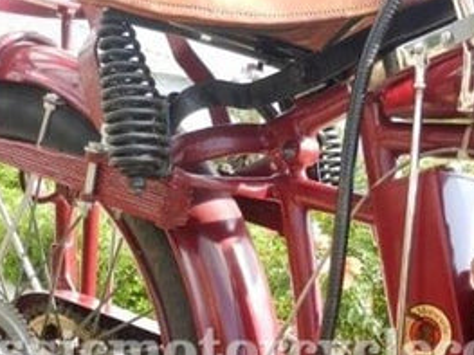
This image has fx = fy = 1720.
Farther one, the coil spring at (130,101) or the surface at (27,352)?
Answer: the surface at (27,352)
Between the surface at (188,325) and the surface at (444,181), what's closest to the camera?
Answer: the surface at (444,181)
Estimate the camera's range to the surface at (116,125). Report lengths in m.
Answer: 1.6 m
